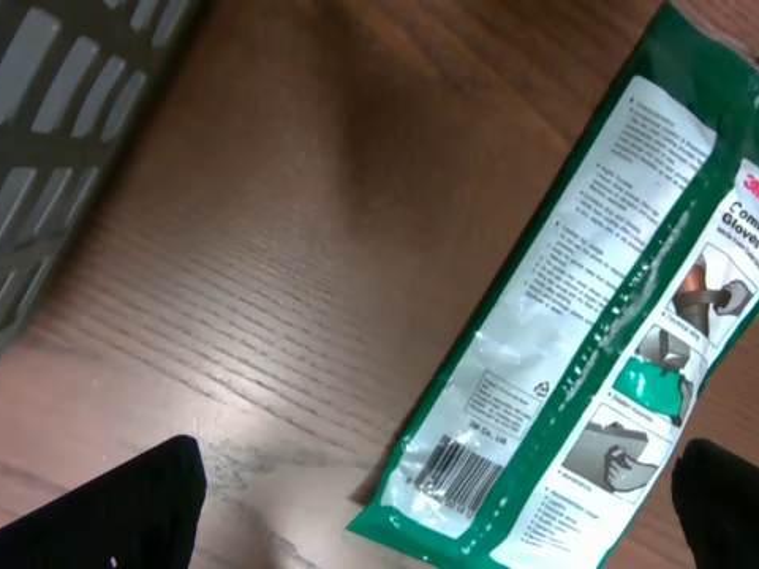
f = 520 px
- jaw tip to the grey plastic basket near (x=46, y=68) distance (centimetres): 12.2
